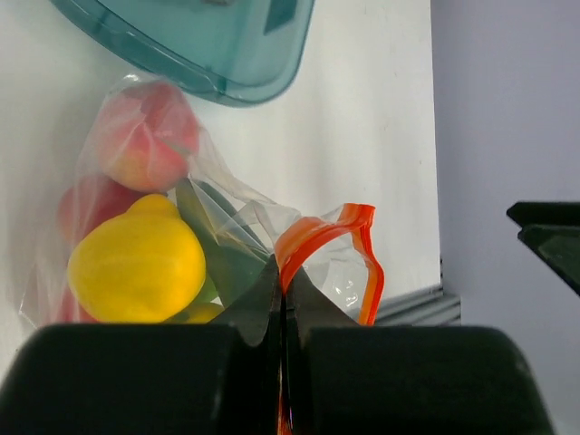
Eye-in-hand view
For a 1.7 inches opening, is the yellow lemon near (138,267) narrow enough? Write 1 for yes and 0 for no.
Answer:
0
